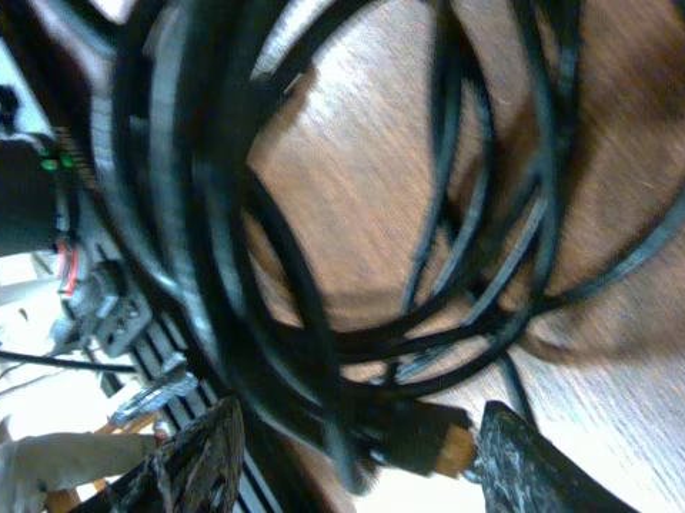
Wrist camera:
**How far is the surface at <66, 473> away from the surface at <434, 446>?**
1108 millimeters

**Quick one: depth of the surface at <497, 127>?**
153 millimeters

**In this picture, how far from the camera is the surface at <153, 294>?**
251 millimeters

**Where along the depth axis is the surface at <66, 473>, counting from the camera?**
963 millimeters

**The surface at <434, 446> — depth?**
108 millimeters

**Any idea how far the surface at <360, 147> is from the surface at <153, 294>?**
141 millimeters

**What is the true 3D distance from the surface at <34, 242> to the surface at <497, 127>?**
243 millimeters

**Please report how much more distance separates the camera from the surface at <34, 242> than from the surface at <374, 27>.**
85 millimeters

